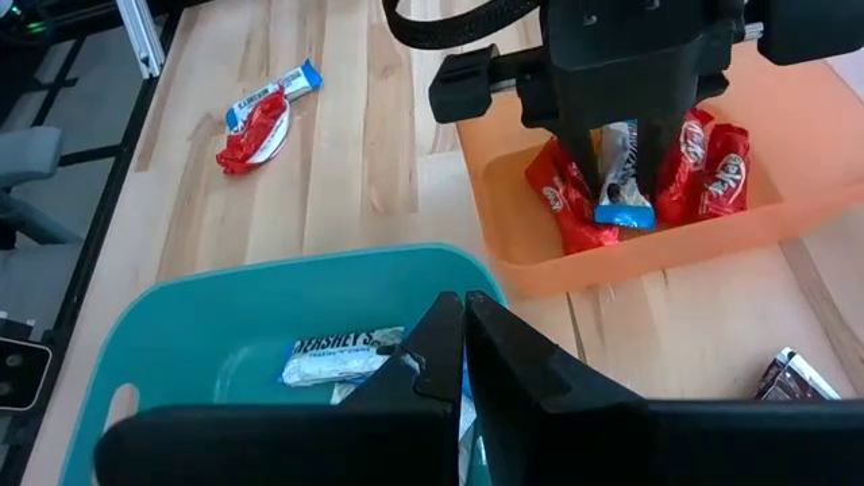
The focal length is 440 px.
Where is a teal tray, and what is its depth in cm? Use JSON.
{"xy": [203, 336], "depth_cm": 25.9}
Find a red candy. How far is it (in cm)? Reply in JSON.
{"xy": [726, 169], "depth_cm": 24.1}
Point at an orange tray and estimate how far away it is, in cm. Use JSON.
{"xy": [793, 103], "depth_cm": 24.1}
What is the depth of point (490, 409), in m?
0.083
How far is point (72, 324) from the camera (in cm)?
33.1
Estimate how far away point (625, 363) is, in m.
0.234
